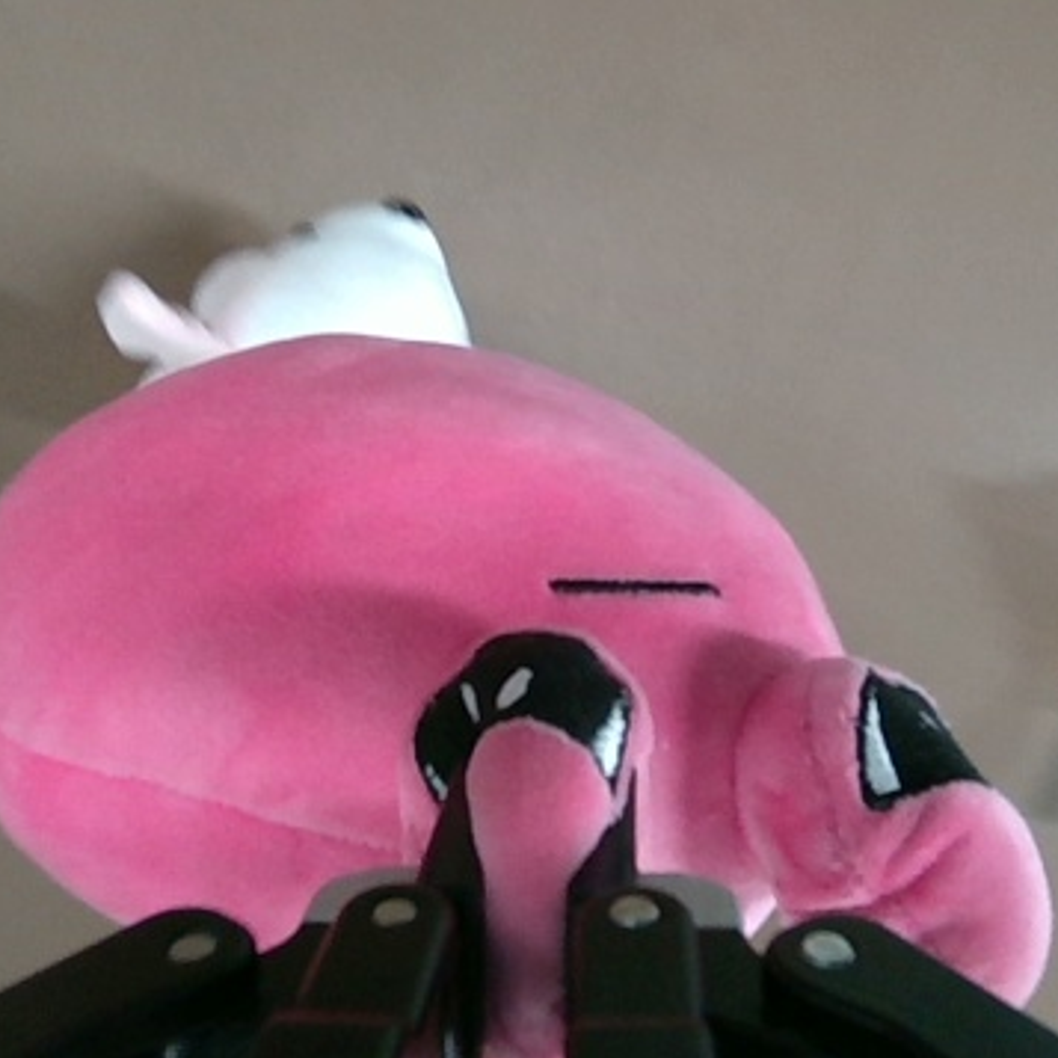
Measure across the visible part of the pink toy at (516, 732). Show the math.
Actual size ≈ 17.8 cm
Endpoints: (9, 486), (1033, 983)
Apparent size = √((1033 - 9)² + (983 - 486)²) = 1138 px
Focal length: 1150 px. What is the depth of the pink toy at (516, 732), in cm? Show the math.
Distance from the camera = focal length × actual size / apparent size = 1150 × 17.8 / 1138 = 18.0 cm
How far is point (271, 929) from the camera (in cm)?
16.7
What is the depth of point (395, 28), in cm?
54.9
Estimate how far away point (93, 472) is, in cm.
18.9
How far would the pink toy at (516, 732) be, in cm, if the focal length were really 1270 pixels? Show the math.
Distance from the camera = focal length × actual size / apparent size = 1270 × 17.8 / 1138 = 19.9 cm
